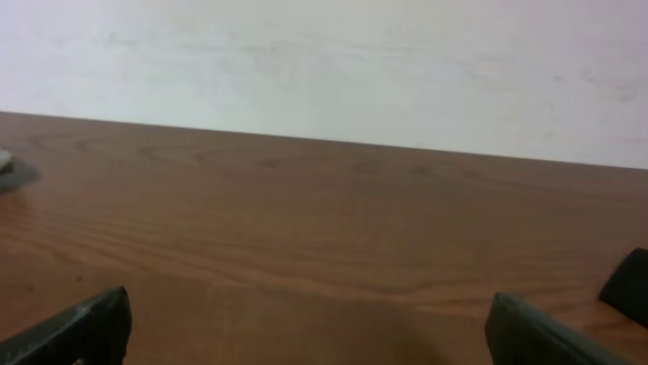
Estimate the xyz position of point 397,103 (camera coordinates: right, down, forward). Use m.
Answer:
(0.116, -0.125, 0.581)

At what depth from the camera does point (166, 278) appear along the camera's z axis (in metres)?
0.33

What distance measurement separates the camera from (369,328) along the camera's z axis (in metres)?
0.29

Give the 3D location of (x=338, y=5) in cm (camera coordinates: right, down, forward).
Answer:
(2.0, -25.4, 52.1)

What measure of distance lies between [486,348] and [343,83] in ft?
1.37

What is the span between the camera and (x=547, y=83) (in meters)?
0.55

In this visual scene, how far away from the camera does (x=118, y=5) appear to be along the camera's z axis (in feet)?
1.81

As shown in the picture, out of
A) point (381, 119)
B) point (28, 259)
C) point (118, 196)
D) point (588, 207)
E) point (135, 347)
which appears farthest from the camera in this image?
point (381, 119)

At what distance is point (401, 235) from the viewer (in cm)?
40.6

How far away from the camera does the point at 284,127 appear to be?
618mm

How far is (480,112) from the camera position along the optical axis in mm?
575

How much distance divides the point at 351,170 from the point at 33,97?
60.4cm

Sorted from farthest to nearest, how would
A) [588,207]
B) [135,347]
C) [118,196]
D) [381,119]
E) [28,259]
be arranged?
[381,119] > [588,207] > [118,196] > [28,259] > [135,347]

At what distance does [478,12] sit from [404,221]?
31.5cm

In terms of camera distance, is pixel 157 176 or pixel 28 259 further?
pixel 157 176

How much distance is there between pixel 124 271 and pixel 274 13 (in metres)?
0.41

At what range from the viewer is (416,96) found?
573 millimetres

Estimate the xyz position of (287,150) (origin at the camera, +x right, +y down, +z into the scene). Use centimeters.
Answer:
(-6.0, -5.1, 57.8)

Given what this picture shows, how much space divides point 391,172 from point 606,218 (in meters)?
0.27

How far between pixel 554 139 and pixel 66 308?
0.67 meters

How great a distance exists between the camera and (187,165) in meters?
0.52

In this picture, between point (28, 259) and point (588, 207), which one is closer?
point (28, 259)

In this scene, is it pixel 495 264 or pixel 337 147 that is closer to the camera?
pixel 495 264
